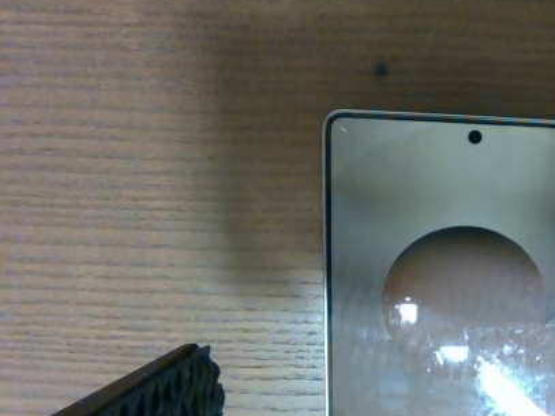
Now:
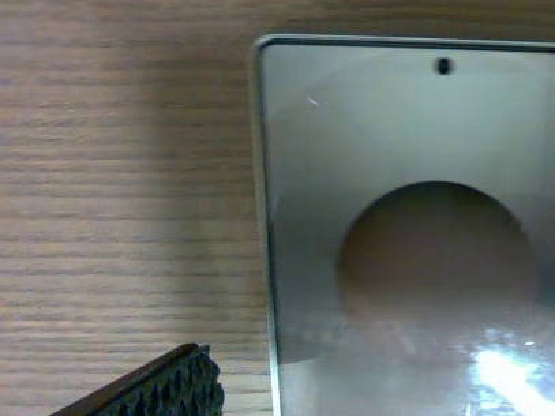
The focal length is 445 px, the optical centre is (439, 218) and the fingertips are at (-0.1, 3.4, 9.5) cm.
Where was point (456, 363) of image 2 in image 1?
[476, 374]
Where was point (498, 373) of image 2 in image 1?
[511, 383]
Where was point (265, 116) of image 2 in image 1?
[330, 173]
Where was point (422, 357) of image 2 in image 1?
[449, 368]
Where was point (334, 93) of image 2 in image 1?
[387, 156]
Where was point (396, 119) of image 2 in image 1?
[435, 177]
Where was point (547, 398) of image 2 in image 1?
[552, 405]
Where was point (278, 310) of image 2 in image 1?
[333, 327]
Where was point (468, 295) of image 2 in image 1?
[488, 317]
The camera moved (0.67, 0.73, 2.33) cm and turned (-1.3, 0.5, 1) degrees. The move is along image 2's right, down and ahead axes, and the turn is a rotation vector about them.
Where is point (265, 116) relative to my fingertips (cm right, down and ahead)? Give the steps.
In image 1: (330, 173)
Lens distortion: small
Without the rotation = (330, 173) rotated by (1.3, -0.5, -1) degrees = (325, 165)
Parallax in x = 325 − 265 = 60 px
Pixels from centre = 325 − 439 = -114 px
Depth = (focal length × move right − pixels from centre × move ahead) ÷ parallax = (445 × 0.67 − (-114) × 2.33) ÷ 60 = (298.15 − (-265.62)) ÷ 60 = 563.77 ÷ 60 = 9.4 cm
Right of the camera = (x − centre x) × depth ÷ focal length = (265 − 439) × 9.4 ÷ 445 = -3.7 cm
Down from the camera = (y − centre y) × depth ÷ focal length = (116 − 218) × 9.4 ÷ 445 = -2.2 cm
From the fingertips = (right, down, depth) − fingertips = (-3.7, -2.2, 9.4) − (-0.1, 3.4, 9.5) = (-3.6, -5.6, -0.1) cm
Would closing now pinch that exact spot? no
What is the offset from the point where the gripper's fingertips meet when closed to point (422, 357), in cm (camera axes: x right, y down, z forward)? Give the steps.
In image 1: (449, 368)
Lens distortion: small
Without the rotation = (449, 368) rotated by (1.3, -0.5, -1) degrees = (448, 357)
Parallax in x = 448 − 422 = 26 px
Pixels from centre = 448 − 439 = 9 px
Depth = (focal length × move right − pixels from centre × move ahead) ÷ parallax = (445 × 0.67 − 9 × 2.33) ÷ 26 = (298.15 − 20.97) ÷ 26 = 277.18 ÷ 26 = 10.7 cm
Right of the camera = (x − centre x) × depth ÷ focal length = (422 − 439) × 10.7 ÷ 445 = -0.4 cm
Down from the camera = (y − centre y) × depth ÷ focal length = (357 − 218) × 10.7 ÷ 445 = 3.3 cm
From the fingertips = (right, down, depth) − fingertips = (-0.4, 3.3, 10.7) − (-0.1, 3.4, 9.5) = (-0.3, -0.1, 1.2) cm
Would closing now pinch that exact spot? maybe
